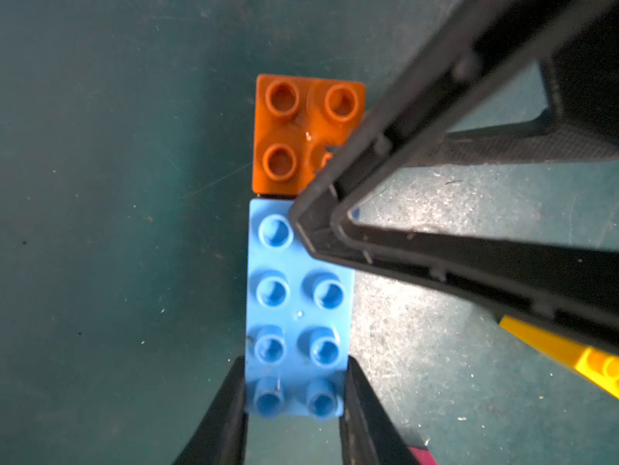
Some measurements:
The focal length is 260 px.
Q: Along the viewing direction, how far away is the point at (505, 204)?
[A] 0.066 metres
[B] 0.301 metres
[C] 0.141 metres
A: C
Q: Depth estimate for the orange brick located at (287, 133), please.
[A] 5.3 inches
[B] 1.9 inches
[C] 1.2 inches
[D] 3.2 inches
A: D
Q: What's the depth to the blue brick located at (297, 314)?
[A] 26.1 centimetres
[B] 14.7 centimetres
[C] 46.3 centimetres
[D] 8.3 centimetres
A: D
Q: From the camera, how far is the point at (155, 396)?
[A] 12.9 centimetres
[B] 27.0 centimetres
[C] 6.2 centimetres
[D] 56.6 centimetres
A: A
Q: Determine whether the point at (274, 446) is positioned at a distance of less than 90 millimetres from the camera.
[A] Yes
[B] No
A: B
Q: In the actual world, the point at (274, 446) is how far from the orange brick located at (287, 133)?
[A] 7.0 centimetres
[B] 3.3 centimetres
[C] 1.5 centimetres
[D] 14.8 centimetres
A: D
